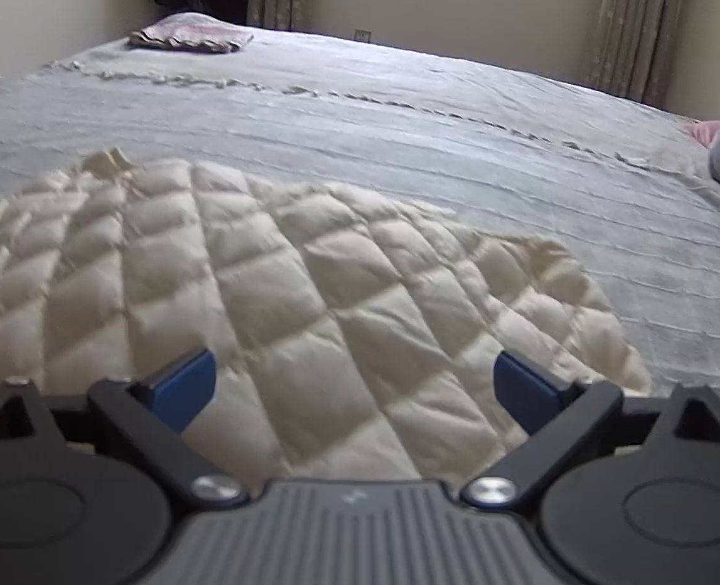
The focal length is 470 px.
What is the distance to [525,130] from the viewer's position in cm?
77.9

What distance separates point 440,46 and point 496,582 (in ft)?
8.368

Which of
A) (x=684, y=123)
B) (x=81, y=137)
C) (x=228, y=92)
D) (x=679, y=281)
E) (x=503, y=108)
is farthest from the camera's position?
(x=684, y=123)

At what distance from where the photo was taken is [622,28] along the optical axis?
179.1 centimetres

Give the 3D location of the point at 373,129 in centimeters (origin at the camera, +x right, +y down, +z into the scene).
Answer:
(2.1, -24.2, 67.2)

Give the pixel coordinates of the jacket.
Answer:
(253, 276)

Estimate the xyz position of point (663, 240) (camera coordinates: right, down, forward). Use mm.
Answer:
(393, -58, 515)

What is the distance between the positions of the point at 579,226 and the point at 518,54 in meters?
2.054

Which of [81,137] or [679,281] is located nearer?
[679,281]

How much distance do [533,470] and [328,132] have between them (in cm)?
63.0

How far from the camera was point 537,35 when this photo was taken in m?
2.042

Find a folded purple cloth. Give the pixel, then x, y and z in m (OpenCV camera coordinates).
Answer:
[193, 38], at (-0.452, -0.676, 1.078)

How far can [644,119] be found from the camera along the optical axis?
108.7 centimetres

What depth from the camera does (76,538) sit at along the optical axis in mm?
44

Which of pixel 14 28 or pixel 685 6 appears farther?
pixel 685 6

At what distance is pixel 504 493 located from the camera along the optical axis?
0.198 ft

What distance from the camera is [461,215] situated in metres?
0.491

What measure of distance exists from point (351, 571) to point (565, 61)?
2.605 metres

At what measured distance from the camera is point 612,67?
75.08 inches
